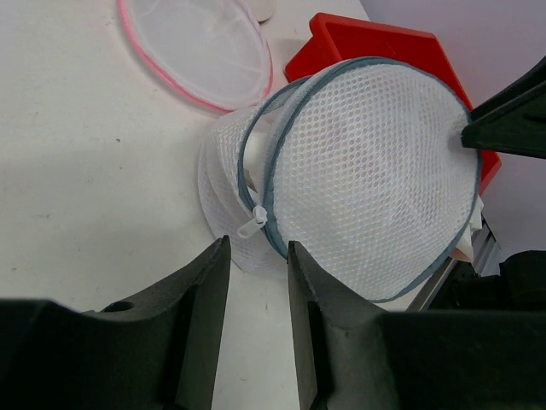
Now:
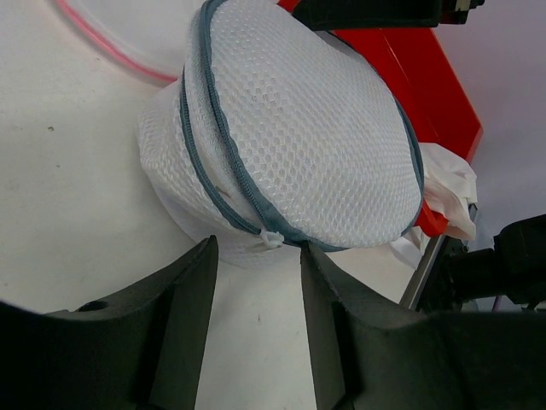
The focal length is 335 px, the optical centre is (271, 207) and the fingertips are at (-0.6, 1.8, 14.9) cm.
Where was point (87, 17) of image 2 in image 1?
[154, 59]
